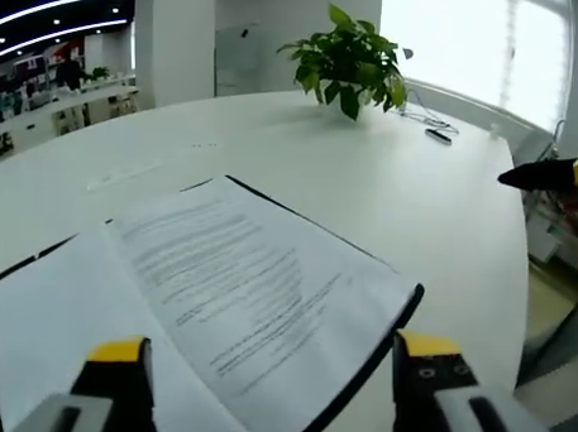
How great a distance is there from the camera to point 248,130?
623 mm

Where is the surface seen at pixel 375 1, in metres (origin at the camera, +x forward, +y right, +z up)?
(1.769, 0.834, 1.972)

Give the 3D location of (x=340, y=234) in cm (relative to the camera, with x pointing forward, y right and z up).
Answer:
(29.9, 5.9, -2.1)

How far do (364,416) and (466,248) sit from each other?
0.257 metres

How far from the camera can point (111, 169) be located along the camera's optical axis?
1.340 feet

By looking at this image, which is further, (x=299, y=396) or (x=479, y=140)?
(x=479, y=140)

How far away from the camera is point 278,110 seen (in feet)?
2.803

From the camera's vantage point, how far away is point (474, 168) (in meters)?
0.583

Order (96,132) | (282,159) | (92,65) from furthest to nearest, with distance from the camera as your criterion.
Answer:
(92,65) > (96,132) > (282,159)

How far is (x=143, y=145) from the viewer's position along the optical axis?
1.691 feet

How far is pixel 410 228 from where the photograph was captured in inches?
12.65

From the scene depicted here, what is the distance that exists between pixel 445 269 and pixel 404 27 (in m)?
2.420

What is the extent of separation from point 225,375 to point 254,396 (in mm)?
24

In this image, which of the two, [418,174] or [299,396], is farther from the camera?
[418,174]

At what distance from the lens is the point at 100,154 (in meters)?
0.475

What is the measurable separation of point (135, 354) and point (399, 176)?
0.479 metres

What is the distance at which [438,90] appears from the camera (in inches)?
70.41

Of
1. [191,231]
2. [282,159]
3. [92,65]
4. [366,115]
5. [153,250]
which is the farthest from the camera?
[92,65]

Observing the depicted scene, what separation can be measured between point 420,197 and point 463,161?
1.241 feet

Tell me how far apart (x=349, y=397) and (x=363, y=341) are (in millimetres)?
43

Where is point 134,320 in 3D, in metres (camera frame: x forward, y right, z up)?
(0.171, -0.119, -0.082)

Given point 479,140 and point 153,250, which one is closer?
point 153,250

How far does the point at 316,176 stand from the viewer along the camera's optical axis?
423 millimetres
